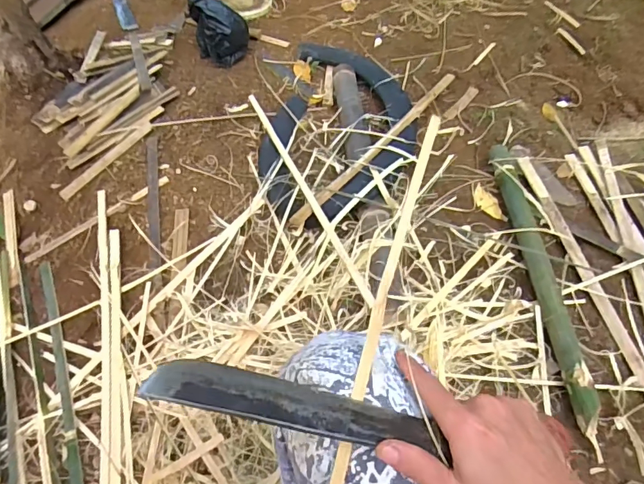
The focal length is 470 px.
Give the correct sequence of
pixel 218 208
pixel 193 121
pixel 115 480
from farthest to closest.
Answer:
pixel 193 121 > pixel 218 208 > pixel 115 480

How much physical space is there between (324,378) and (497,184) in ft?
2.600

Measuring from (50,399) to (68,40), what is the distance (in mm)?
1078

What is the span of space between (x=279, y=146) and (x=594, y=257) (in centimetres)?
68.5

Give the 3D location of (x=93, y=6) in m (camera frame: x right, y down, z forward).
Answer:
(-0.752, -0.776, 1.545)

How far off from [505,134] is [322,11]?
79.3 centimetres

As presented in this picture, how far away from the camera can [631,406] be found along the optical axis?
0.745 metres

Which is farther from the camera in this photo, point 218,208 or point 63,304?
point 218,208

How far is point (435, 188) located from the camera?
104.6 centimetres

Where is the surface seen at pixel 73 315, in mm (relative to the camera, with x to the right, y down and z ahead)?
(-473, 139, 894)

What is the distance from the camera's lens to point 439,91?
1201 mm

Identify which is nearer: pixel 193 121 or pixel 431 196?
pixel 431 196

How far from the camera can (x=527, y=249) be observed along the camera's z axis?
2.941 ft

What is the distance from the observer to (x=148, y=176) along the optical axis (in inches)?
40.45

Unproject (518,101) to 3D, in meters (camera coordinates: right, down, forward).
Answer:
(0.507, -0.362, 1.211)

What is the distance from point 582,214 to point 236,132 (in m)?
0.794

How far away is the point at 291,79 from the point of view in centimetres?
128.8

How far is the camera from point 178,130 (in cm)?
110.2

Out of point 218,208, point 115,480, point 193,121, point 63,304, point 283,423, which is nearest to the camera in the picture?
point 283,423

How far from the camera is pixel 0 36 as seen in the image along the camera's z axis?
102.1cm

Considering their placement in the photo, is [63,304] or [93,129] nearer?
[63,304]

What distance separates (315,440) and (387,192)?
66.6 centimetres

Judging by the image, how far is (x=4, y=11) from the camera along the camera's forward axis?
3.284 ft
